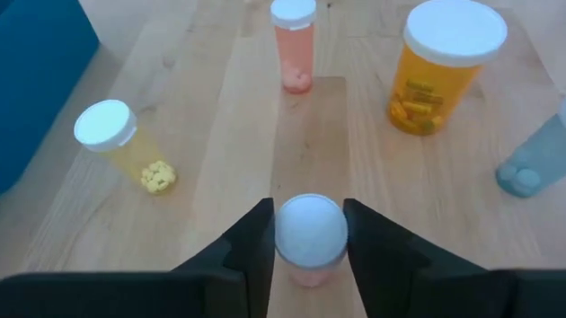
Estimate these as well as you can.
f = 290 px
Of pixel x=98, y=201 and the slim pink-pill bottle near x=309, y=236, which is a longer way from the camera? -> Pixel x=98, y=201
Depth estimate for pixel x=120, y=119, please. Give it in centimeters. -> Approx. 13.4 centimeters
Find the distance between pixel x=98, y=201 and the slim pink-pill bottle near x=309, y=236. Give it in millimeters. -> Approx. 153 millimeters
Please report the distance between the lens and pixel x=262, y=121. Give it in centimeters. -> Approx. 20.5 centimeters
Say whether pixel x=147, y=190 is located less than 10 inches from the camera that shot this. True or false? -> True
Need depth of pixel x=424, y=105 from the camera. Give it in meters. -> Approx. 0.167 meters
